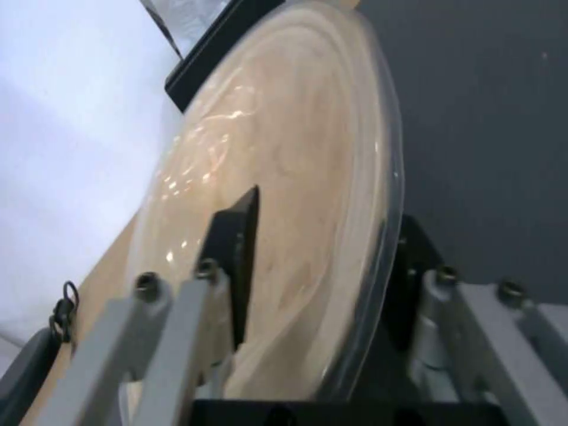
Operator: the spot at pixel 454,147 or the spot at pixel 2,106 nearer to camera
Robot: the spot at pixel 454,147
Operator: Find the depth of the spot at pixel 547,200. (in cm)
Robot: 11.2cm
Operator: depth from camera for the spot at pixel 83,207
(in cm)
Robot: 54.9cm
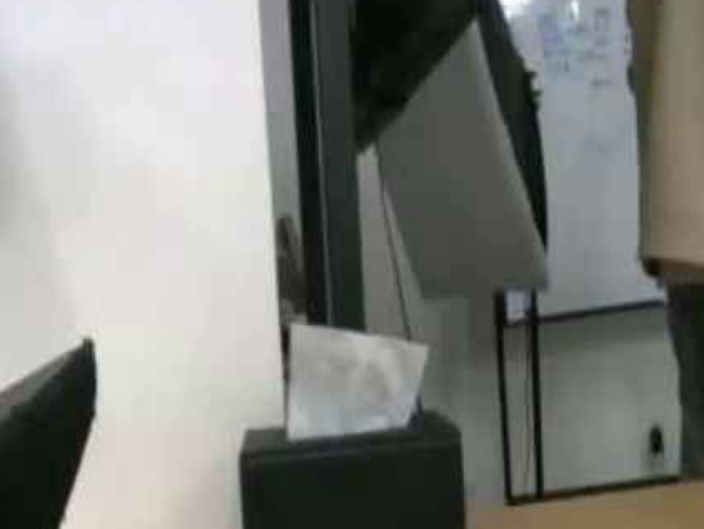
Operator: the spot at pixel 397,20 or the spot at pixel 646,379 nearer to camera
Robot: the spot at pixel 397,20
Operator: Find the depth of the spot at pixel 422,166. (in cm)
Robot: 208.7cm
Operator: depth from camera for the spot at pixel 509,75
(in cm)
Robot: 196.2cm
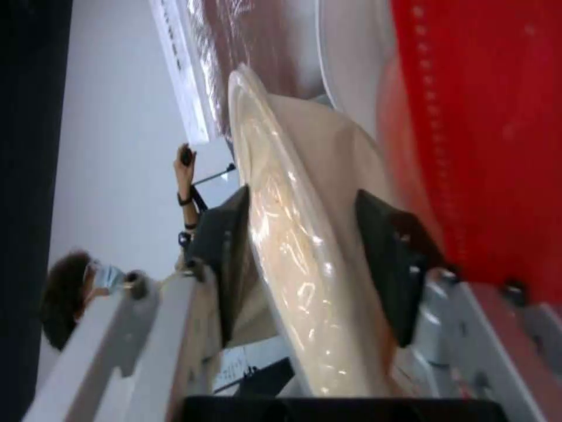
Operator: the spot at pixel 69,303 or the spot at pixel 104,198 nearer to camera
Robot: the spot at pixel 69,303
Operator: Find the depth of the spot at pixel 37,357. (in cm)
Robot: 335.5cm
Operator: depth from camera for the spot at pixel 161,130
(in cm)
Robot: 353.5cm
